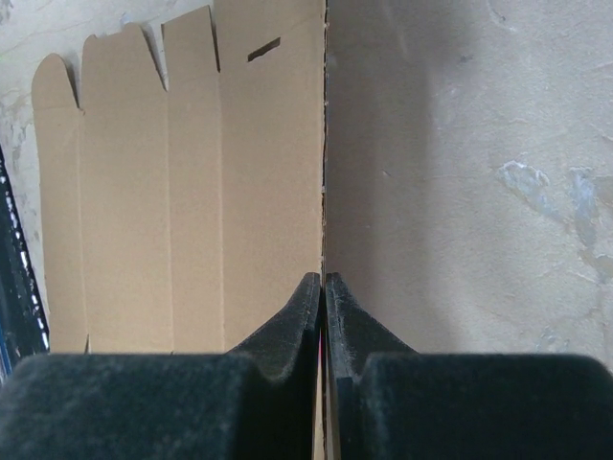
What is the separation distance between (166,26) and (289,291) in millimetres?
191

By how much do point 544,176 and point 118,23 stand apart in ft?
0.953

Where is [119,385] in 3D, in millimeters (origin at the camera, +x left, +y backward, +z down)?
(15, -33, 12)

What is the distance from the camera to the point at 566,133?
0.168m

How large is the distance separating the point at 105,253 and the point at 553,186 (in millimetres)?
275

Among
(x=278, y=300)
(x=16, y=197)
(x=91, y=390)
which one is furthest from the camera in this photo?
(x=16, y=197)

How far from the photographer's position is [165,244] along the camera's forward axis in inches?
10.40

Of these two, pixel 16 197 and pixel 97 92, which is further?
pixel 16 197

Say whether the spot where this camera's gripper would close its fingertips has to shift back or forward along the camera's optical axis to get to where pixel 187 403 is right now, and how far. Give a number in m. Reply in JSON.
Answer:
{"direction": "back", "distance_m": 0.117}

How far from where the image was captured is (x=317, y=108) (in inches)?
7.71

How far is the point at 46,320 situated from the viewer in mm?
354

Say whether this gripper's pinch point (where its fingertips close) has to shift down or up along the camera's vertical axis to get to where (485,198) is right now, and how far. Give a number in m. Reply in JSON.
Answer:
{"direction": "up", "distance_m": 0.032}

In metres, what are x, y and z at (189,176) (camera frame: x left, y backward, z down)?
(0.070, -0.253, -0.032)

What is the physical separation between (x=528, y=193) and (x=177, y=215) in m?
0.193

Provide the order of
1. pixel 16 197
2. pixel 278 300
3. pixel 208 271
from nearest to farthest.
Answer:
pixel 278 300, pixel 208 271, pixel 16 197

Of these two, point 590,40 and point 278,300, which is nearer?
point 590,40

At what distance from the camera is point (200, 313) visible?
251mm

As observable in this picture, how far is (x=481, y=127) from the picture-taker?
18.4cm

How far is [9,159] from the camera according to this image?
370mm

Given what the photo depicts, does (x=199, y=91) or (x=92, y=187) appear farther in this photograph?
(x=92, y=187)

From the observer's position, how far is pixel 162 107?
26.5 centimetres

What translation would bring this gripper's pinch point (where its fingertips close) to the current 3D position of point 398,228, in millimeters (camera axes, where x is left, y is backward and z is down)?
(-40, -55, -18)

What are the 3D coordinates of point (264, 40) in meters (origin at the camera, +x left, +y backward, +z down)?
(0.021, -0.218, -0.098)

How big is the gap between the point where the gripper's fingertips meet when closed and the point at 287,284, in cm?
6.3

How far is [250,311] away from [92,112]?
19.0 centimetres

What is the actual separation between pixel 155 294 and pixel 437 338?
0.574 feet

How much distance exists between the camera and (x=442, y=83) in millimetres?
191
